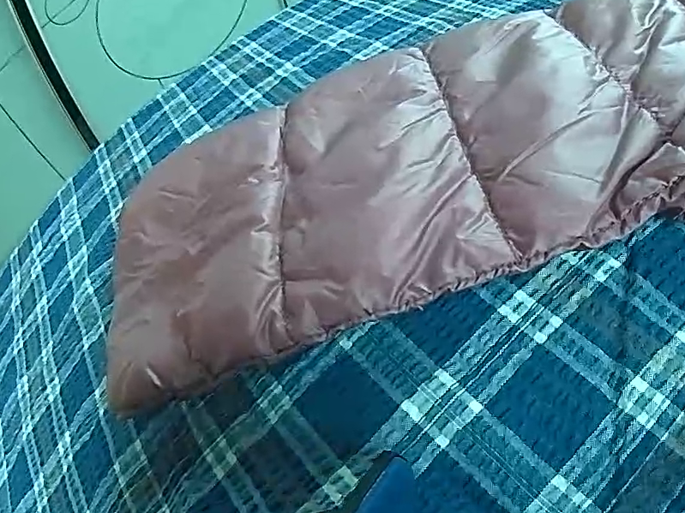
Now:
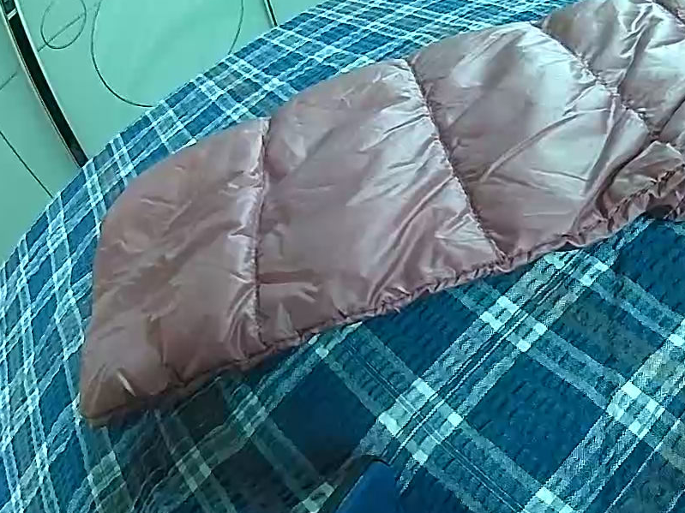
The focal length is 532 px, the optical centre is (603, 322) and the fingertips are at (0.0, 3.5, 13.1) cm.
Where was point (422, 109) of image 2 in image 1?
[438, 103]
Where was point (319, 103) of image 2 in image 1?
[335, 94]
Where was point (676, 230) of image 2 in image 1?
out of view
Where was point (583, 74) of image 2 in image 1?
[597, 70]
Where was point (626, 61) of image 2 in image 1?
[639, 57]
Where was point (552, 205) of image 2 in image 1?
[567, 207]
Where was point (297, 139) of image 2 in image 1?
[315, 132]
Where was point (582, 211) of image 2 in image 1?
[596, 213]
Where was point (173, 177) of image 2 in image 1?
[192, 170]
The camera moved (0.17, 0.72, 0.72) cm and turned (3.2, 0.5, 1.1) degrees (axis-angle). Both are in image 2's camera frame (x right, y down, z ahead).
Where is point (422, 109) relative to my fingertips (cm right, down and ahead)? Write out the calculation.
Same point in image 1: (438, 103)
Lens distortion: large, but it mostly cancels out here
Without the rotation = (438, 103) rotated by (-3.2, -0.5, -1.1) degrees = (433, 140)
Parallax in y = 140 - 109 = 31 px
Pixels from centre = 140 - 322 = -182 px
Depth = (focal length × move down - pixels from centre × move ahead) / parallax = (532 × 0.72 - (-182) × 0.72) / 31 = (383.04 - (-131.04)) / 31 = 514.08 / 31 = 16.6 cm
Right of the camera ≈ -6.3 cm
Down from the camera ≈ -7.4 cm
From the fingertips = (right, down, depth) - fingertips = (-6.3, -7.4, 16.6) - (0.0, 3.5, 13.1) = (-6.3, -10.9, 3.5) cm
Would the fingertips close on that exact spot? no
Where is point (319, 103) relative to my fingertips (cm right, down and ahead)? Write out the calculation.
Same point in image 1: (335, 94)
Lens distortion: large, but it mostly cancels out here
Without the rotation = (335, 94) rotated by (-3.2, -0.5, -1.1) degrees = (331, 133)
Parallax in y = 133 - 103 = 30 px
Pixels from centre = 133 - 322 = -189 px
Depth = (focal length × move down - pixels from centre × move ahead) / parallax = (532 × 0.72 - (-189) × 0.72) / 30 = (383.04 - (-136.08)) / 30 = 519.12 / 30 = 17.3 cm
Right of the camera ≈ -11.1 cm
Down from the camera ≈ -8.6 cm
From the fingertips = (right, down, depth) - fingertips = (-11.1, -8.6, 17.3) - (0.0, 3.5, 13.1) = (-11.1, -12.1, 4.2) cm
Would the fingertips close on that exact spot? no
